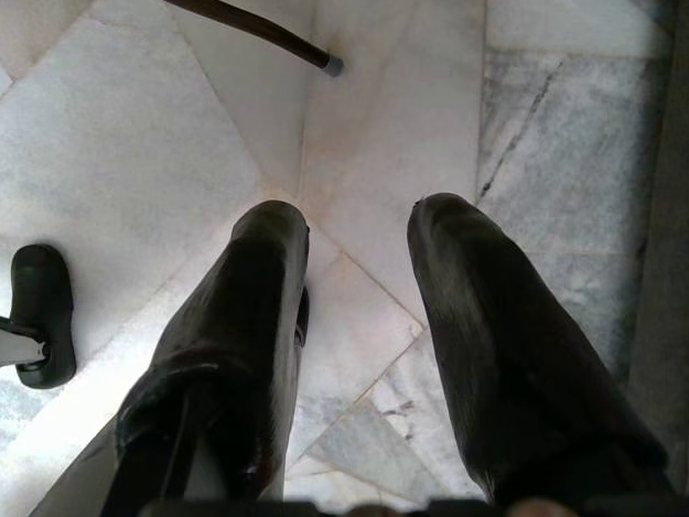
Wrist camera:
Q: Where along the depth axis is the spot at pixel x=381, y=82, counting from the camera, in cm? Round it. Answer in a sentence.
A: The spot at pixel x=381, y=82 sits about 63 centimeters away.
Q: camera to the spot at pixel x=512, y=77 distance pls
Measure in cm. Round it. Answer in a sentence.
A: I'd say 65 centimeters.
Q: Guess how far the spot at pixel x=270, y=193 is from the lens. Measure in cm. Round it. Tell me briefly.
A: Maybe 63 centimeters.
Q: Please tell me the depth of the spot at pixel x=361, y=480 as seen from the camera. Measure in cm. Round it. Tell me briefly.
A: Somewhere near 67 centimeters.
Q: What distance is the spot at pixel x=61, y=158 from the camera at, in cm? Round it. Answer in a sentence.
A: The spot at pixel x=61, y=158 sits about 62 centimeters away.
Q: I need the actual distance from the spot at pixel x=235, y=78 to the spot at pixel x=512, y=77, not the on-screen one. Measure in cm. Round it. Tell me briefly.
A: Just about 40 centimeters.
